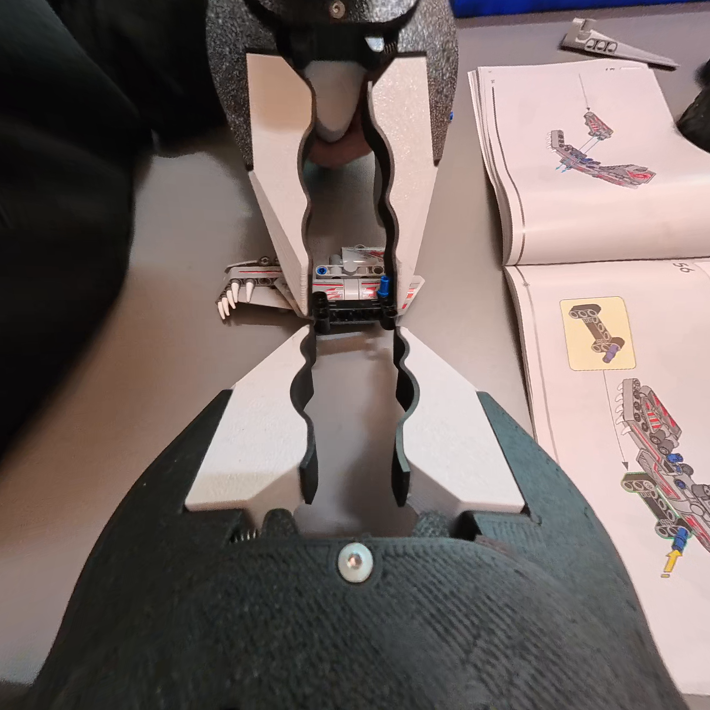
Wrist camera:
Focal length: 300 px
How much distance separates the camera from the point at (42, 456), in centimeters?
Roughly 16.8 centimeters
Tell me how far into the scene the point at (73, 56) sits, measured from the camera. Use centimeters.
Roughly 17.9 centimeters
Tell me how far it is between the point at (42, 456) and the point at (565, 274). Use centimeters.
Roughly 31.5 centimeters
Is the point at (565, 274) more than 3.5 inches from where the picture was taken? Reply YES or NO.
YES
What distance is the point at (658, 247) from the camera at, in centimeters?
Roughly 16.7 centimeters
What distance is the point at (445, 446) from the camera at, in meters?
Roughly 0.075 meters
